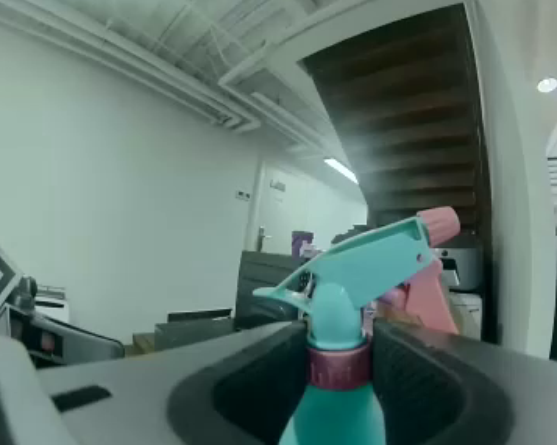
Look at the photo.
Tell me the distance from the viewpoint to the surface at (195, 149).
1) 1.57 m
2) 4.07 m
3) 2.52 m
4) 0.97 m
3)
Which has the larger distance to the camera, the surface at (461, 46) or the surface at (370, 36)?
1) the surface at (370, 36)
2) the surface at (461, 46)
1)
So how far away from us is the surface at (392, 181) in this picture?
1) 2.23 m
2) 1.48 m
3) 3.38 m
1)
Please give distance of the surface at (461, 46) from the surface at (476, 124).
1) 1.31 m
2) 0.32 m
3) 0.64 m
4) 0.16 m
3)
